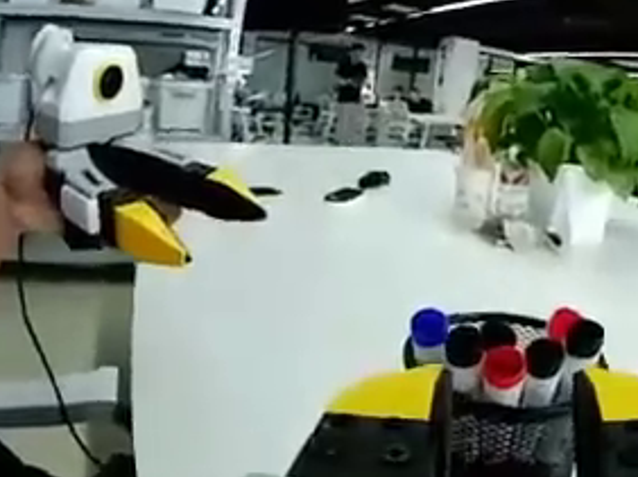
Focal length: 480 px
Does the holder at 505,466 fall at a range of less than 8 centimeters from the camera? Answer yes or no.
no

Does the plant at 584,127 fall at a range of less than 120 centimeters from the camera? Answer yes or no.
yes

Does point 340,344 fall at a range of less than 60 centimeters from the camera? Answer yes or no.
yes

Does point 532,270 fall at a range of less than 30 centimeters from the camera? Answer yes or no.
no

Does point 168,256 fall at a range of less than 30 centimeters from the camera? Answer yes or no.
yes

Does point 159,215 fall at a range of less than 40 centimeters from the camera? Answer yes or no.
yes

